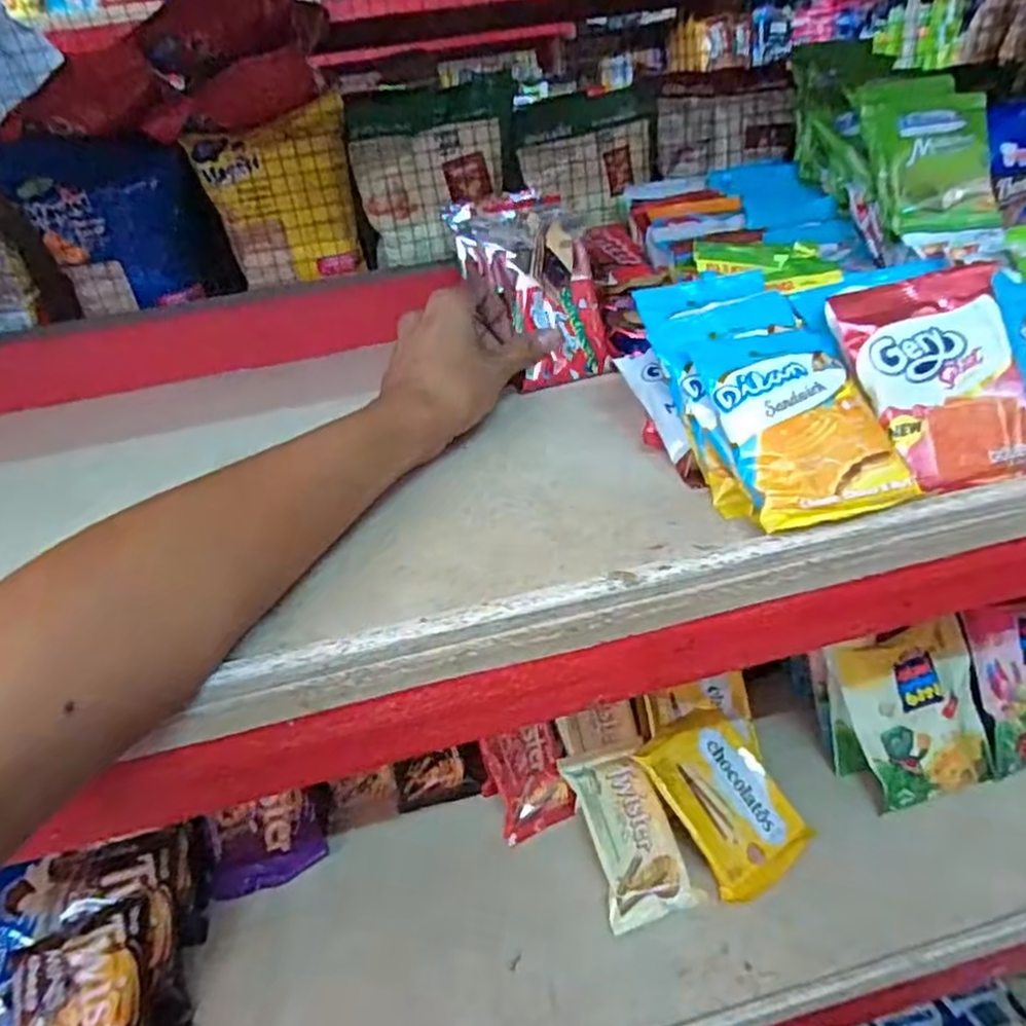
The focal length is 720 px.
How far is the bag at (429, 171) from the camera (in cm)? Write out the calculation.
Endpoints: (428, 88), (428, 265)
Actual span ≈ 14.6 cm
Span in pixels = 265 - 88 = 177 px
Depth = focal length · actual span / span in pixels = 720 · 14.6 / 177 = 59.4 cm
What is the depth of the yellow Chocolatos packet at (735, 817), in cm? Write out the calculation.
Endpoints: (680, 721), (777, 883)
Actual span ≈ 15.6 cm
Span in pixels = √((777 - 680)² + (883 - 721)²) = 189 px
Depth = focal length · actual span / span in pixels = 720 · 15.6 / 189 = 59.4 cm
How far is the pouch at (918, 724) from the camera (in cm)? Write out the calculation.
Endpoints: (889, 632), (932, 797)
Actual span ≈ 14.5 cm
Span in pixels = √((932 - 889)² + (797 - 632)²) = 171 px
Depth = focal length · actual span / span in pixels = 720 · 14.5 / 171 = 61.1 cm
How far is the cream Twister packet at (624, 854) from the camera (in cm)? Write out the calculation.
Endpoints: (595, 755), (660, 918)
Actual span ≈ 14.6 cm
Span in pixels = √((660 - 595)² + (918 - 755)²) = 175 px
Depth = focal length · actual span / span in pixels = 720 · 14.6 / 175 = 60.1 cm
